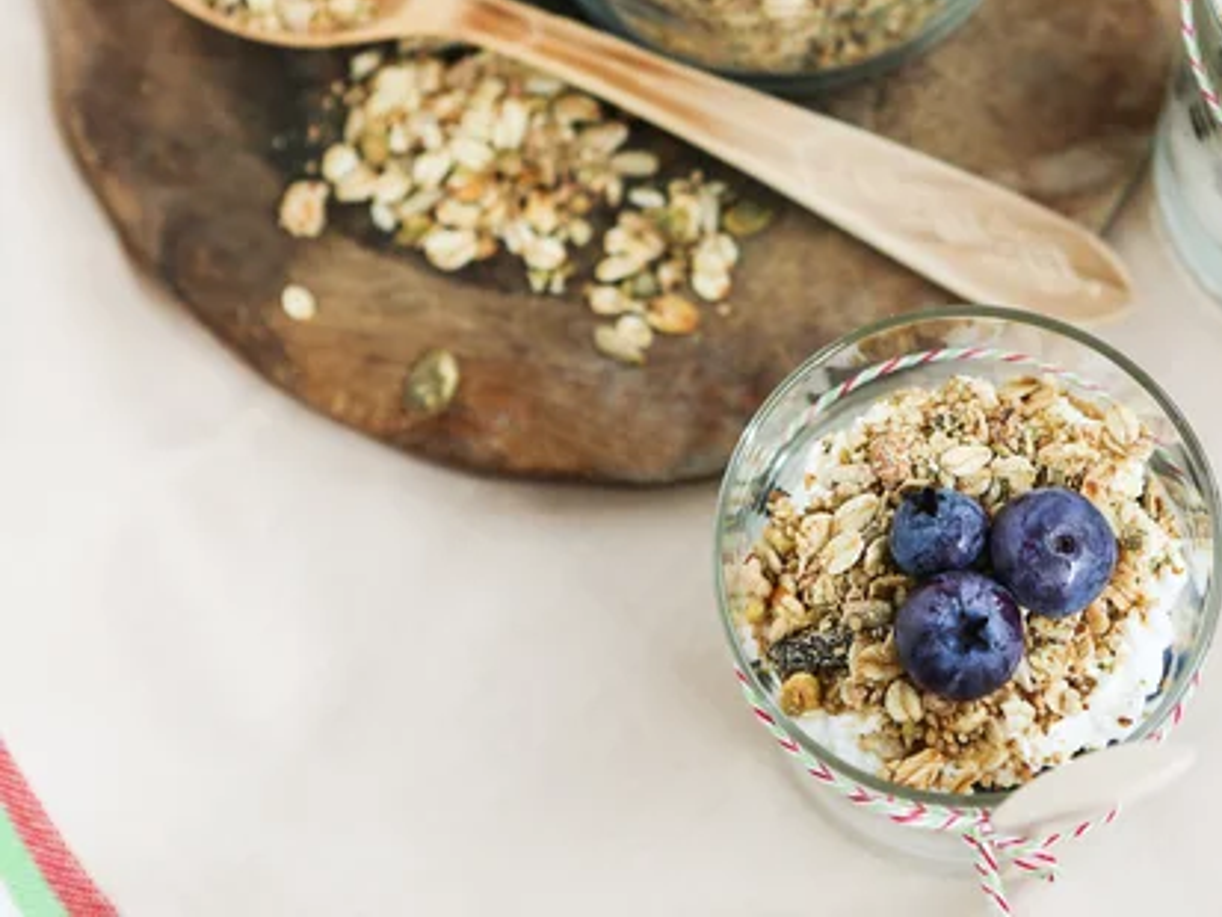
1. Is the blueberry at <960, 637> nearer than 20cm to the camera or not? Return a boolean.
False
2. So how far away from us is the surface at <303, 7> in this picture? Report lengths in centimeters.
47.1
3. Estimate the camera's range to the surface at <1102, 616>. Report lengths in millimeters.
398
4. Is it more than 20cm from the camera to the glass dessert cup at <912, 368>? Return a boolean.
True
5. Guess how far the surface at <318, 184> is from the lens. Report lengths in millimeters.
467
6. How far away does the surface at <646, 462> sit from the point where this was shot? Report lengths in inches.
17.8
